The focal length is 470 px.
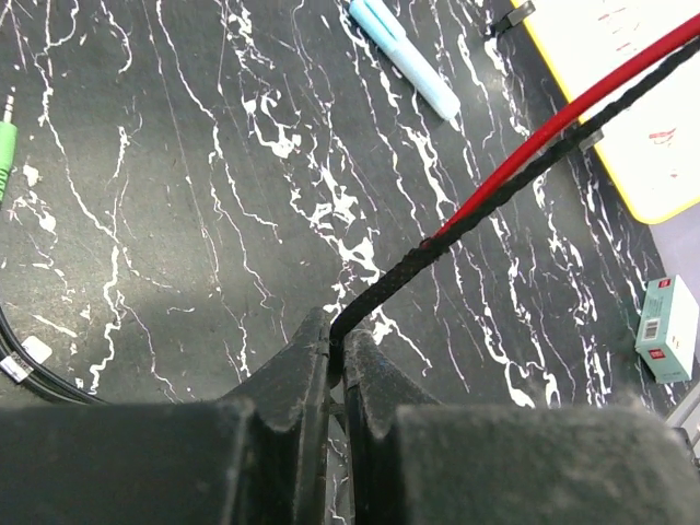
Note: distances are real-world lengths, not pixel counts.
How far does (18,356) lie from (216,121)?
152mm

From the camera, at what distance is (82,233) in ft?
0.679

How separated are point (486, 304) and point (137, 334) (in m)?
0.255

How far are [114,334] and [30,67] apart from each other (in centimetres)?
12.8

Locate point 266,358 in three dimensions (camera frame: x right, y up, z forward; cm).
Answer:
(-4.4, -5.0, 24.5)

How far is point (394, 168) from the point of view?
34.4 centimetres

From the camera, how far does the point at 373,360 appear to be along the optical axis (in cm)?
10.3

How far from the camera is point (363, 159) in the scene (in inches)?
12.89

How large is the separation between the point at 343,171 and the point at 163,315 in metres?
0.152

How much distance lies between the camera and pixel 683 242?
0.634 metres

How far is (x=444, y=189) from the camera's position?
375 millimetres

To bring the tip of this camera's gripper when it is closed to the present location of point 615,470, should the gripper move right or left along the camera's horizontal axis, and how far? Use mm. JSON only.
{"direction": "right", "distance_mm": 22}

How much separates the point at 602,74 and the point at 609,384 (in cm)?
31.8

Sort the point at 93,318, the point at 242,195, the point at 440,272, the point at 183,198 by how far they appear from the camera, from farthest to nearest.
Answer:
the point at 440,272
the point at 242,195
the point at 183,198
the point at 93,318

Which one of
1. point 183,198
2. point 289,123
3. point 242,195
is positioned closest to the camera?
point 183,198

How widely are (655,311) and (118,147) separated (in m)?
0.549

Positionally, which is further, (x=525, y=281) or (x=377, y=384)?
(x=525, y=281)

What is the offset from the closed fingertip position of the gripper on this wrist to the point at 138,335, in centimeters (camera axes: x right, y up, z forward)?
(-9.1, -1.4, 6.1)

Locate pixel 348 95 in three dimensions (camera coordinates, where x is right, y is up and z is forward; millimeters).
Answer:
(-1, 118, 335)

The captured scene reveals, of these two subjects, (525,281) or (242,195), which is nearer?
(242,195)

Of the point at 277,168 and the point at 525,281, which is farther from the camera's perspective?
the point at 525,281

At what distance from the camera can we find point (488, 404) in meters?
0.339

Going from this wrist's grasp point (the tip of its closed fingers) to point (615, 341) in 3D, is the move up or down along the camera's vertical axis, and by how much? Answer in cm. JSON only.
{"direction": "down", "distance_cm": 6.2}

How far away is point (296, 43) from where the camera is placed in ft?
1.043

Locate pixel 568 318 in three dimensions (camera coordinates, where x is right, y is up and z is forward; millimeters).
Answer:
(201, -52, 437)

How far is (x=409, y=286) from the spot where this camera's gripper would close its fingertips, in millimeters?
178

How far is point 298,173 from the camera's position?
289mm
